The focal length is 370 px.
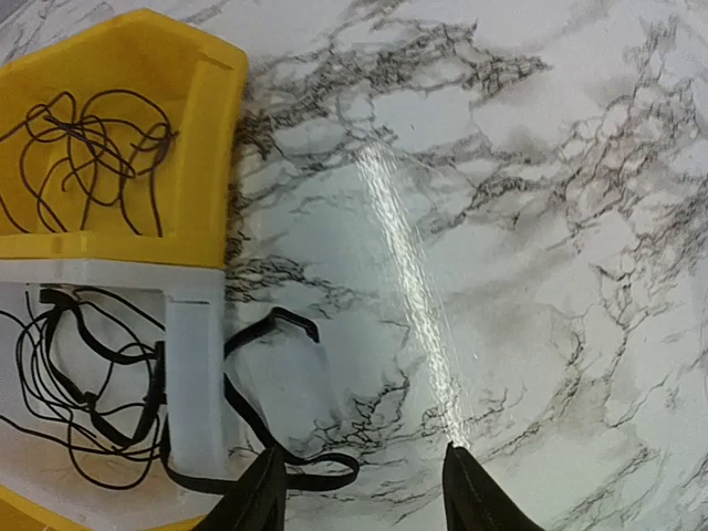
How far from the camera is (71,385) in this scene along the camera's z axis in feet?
0.62

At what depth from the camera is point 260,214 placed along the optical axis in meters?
0.20

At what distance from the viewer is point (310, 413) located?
7.37 inches

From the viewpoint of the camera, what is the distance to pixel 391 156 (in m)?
0.20

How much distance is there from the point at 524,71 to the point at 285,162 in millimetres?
160

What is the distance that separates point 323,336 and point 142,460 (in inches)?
4.99

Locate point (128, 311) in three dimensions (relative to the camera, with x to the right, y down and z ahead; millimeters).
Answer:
(-137, 23, 191)

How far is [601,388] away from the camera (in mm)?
182

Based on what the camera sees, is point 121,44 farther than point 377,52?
No

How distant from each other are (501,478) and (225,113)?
24.5 centimetres

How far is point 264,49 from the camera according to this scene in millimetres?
205

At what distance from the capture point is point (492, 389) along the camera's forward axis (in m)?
0.18

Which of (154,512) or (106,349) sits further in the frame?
(106,349)

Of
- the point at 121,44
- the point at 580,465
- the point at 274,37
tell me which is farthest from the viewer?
the point at 274,37

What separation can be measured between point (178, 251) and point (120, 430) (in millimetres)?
134

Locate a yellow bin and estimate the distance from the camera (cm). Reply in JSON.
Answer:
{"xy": [211, 133], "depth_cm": 16.1}

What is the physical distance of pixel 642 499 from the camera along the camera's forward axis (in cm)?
17.4

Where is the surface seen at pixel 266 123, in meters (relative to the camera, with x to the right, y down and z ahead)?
(-0.055, -0.087, 0.200)
